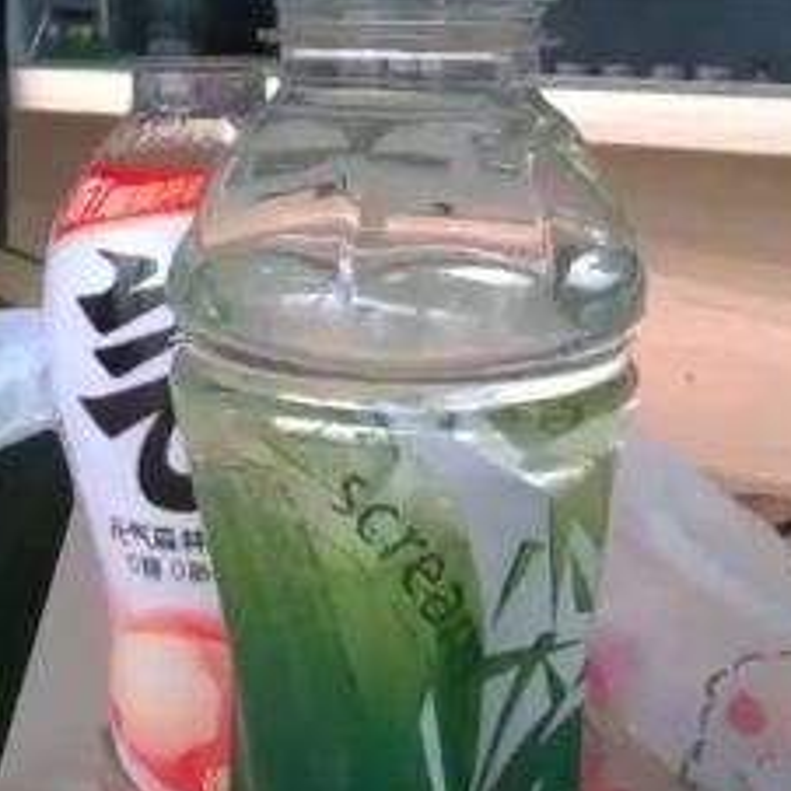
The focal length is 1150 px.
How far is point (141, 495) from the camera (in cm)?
22.4
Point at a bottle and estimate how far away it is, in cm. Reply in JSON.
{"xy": [131, 208], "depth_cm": 21.1}
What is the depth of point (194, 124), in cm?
21.4
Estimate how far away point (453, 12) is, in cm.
13.8
